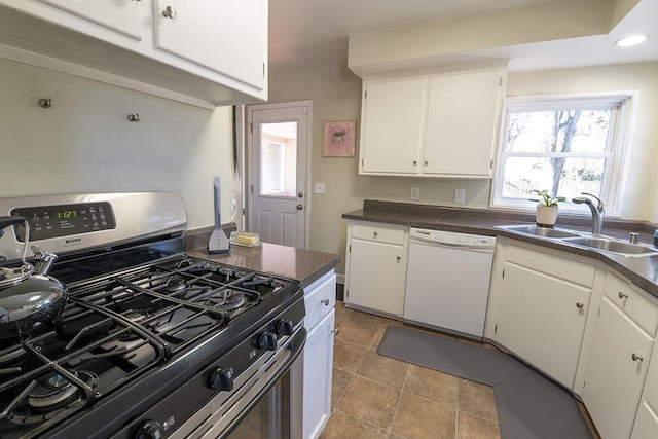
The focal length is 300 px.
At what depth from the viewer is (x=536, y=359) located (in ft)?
6.26

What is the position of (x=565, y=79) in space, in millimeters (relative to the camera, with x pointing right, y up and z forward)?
(1800, 1062, 2289)

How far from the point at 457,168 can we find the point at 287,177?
6.09ft

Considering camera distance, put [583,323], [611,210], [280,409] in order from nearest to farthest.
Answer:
[280,409], [583,323], [611,210]

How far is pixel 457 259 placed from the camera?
7.31 feet

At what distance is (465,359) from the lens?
2.07 meters

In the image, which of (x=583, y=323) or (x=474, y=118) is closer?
(x=583, y=323)

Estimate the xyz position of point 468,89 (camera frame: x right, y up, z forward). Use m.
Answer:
(1.05, 0.98, 2.27)

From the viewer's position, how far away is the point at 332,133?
3.13 m

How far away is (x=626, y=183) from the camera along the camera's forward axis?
2193 mm

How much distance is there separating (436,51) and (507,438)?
236 cm

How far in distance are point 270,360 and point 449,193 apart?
7.60 feet

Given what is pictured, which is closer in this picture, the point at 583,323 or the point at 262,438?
the point at 262,438

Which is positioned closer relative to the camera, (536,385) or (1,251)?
(1,251)

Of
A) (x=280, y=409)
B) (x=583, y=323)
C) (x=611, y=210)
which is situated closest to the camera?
(x=280, y=409)

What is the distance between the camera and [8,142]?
2.69 ft

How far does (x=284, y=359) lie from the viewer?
0.89 metres

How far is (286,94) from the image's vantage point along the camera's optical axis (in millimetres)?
3342

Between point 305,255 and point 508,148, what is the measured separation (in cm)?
220

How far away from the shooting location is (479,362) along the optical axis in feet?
6.69

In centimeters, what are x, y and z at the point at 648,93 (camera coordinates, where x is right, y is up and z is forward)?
(223, 88, 210)

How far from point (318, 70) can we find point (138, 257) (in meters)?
2.70

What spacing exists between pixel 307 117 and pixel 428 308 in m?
2.23
